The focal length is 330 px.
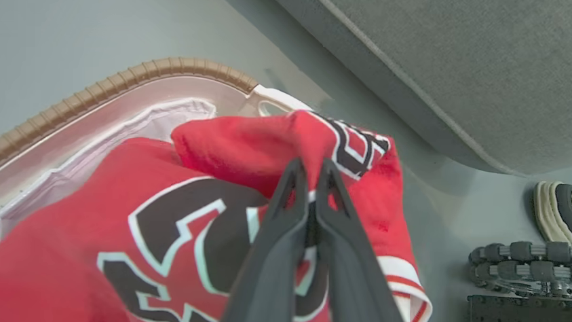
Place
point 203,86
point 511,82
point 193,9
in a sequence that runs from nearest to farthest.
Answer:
point 203,86, point 511,82, point 193,9

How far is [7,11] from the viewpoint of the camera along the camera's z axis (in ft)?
1.087

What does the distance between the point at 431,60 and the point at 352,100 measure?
0.555 ft

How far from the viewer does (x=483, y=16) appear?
0.830ft

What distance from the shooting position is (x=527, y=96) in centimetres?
27.6

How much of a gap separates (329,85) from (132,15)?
259mm

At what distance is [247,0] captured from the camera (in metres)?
0.452

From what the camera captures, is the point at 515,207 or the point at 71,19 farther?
the point at 515,207

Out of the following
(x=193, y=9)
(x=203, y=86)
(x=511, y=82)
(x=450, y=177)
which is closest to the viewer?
(x=203, y=86)

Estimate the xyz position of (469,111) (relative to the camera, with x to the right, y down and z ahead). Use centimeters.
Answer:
(18.3, -5.0, 31.8)

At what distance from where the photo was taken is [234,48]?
42.0cm

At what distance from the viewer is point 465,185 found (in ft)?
1.656

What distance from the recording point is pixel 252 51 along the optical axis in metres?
0.429

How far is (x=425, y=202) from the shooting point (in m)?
0.465

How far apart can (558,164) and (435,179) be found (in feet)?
0.602

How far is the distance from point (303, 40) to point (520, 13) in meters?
0.280

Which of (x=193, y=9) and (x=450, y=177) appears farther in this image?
(x=450, y=177)

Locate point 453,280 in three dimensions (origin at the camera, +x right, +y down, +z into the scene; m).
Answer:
(0.229, 0.163, 0.443)

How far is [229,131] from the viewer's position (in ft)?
0.449

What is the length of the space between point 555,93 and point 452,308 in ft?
0.990

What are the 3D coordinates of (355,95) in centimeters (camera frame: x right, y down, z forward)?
(10.1, -9.5, 47.2)

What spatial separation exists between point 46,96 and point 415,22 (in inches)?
14.05

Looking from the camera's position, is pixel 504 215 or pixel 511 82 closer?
pixel 511 82
